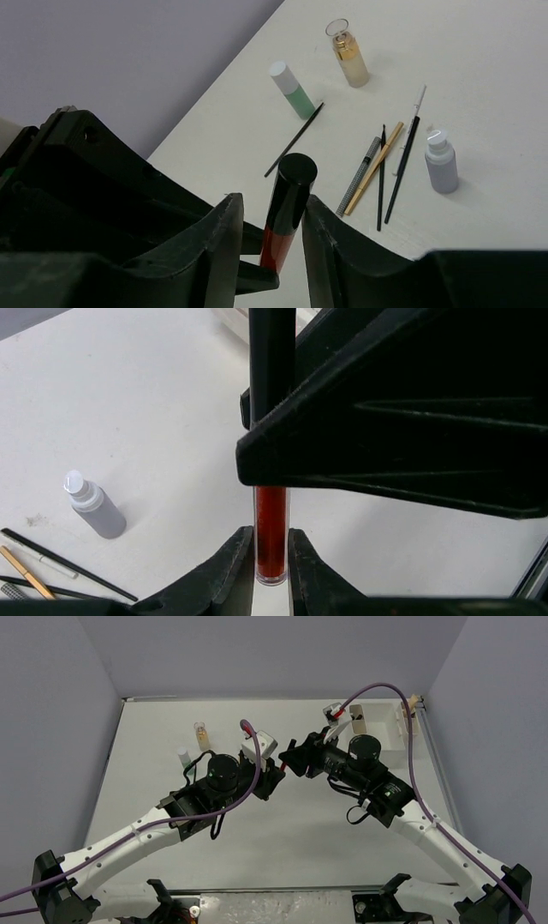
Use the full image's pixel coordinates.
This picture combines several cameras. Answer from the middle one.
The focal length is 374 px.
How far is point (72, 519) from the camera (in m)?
0.405
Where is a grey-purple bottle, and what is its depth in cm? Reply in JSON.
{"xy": [94, 509], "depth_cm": 34.0}
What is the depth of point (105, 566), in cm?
38.9
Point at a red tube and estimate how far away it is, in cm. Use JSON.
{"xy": [271, 541], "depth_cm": 13.2}
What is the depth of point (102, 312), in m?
0.541
